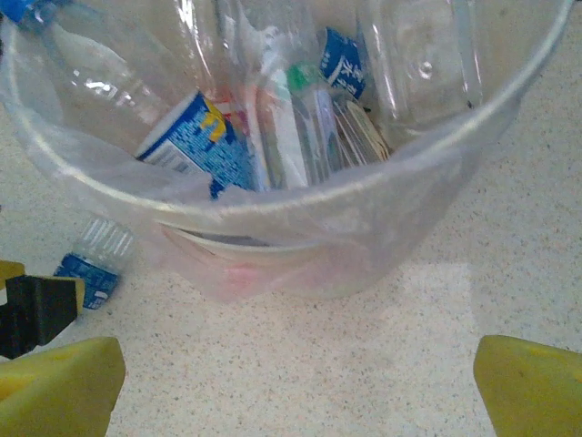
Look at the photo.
How far from the camera would you say the spot at (241, 420) is, in cm? Number only.
36.7

What's the distance to the spot at (193, 218) from the camera position, in cm? Number only.
12.5

distance camera the spot at (399, 287)
Give it in cm. Number only.
38.8

How far away from the viewer does the spot at (67, 75) sit, in cm? Number only.
18.1

Checking: how far is the spot at (360, 144) from my camera right now, in cm? Number only.
22.0

camera to the spot at (188, 146) longer than camera to the spot at (556, 175)?
no

Give the 3D distance separating the spot at (241, 420) and the spot at (193, 218). Give it in cm. Number only.
31.8

